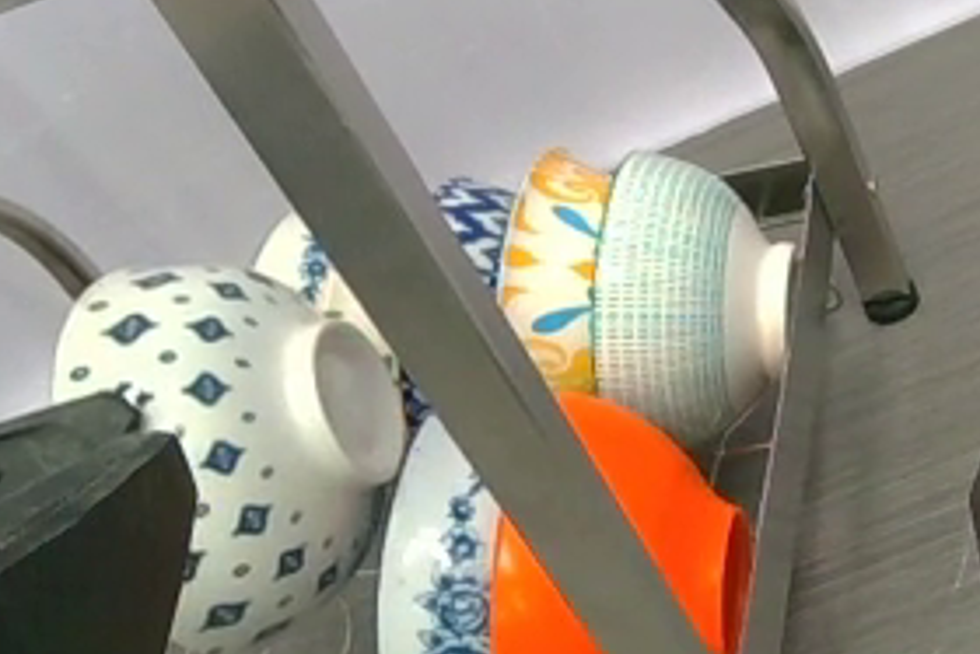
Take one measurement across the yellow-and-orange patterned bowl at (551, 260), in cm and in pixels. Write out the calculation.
Physical size ≈ 3.1 cm
Opposite edges: (503, 265), (594, 273)
Size in the image = √((594 - 503)² + (273 - 265)²) = 91 px
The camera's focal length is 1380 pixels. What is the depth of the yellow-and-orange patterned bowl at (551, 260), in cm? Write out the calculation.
Distance from the camera = focal length · physical size / size in the image = 1380 · 3.1 / 91 = 47.0 cm
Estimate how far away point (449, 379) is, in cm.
25.2
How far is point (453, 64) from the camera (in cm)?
71.6
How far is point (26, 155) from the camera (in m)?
0.73
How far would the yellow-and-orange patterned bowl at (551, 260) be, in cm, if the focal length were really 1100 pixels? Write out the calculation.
Distance from the camera = focal length · physical size / size in the image = 1100 · 3.1 / 91 = 37.5 cm
